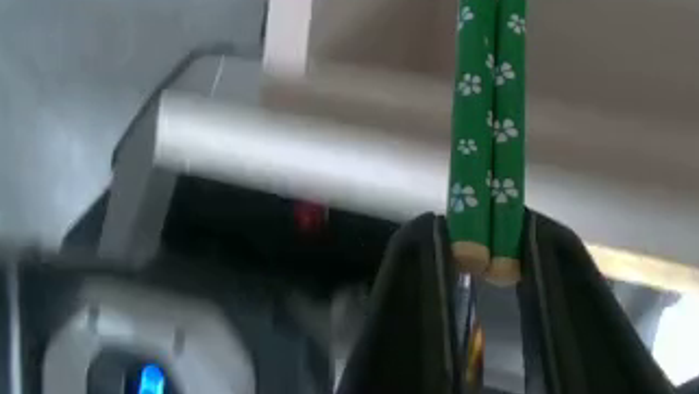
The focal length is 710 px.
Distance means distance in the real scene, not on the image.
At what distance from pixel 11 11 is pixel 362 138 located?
36.28 inches

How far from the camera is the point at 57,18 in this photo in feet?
3.25

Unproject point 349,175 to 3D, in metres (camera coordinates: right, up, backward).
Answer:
(0.001, 0.007, -0.250)

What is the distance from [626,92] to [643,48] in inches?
0.94

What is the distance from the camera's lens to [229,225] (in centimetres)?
64.2

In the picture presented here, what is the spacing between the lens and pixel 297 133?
25.9 centimetres

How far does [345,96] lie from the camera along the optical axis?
281mm

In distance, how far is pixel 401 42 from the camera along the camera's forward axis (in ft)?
1.23

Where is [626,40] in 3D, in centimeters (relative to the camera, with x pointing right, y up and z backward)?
(14.6, 8.3, -36.7)

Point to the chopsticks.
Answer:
(491, 59)

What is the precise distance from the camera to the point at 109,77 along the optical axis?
977 millimetres

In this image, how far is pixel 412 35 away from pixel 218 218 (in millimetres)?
322

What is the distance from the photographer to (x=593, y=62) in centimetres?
37.5

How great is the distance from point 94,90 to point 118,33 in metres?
0.09

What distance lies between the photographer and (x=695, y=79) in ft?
1.16
